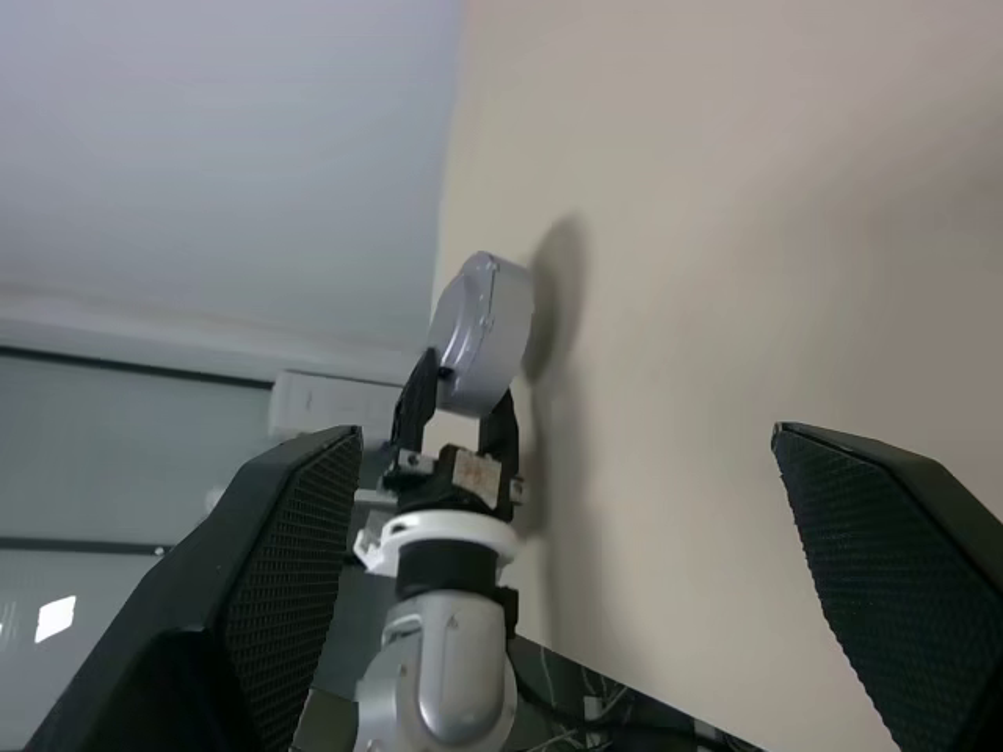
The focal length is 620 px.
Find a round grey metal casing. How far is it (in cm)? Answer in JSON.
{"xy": [478, 332], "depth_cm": 31.4}
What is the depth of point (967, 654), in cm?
6.2
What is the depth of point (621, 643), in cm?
26.7
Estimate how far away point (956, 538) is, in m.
0.063
